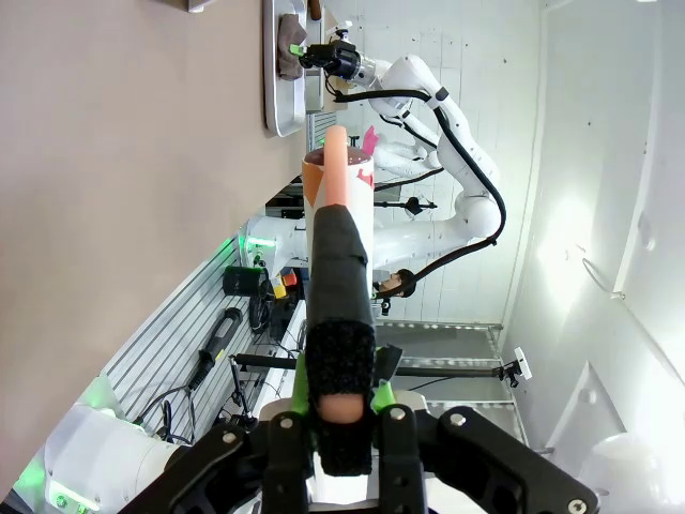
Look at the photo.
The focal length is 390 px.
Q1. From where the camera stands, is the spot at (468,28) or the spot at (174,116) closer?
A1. The spot at (174,116).

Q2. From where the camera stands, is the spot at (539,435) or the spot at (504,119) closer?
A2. The spot at (539,435).

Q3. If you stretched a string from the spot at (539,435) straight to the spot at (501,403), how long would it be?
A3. Around 0.56 meters.

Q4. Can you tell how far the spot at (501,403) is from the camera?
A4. Around 3.57 meters.

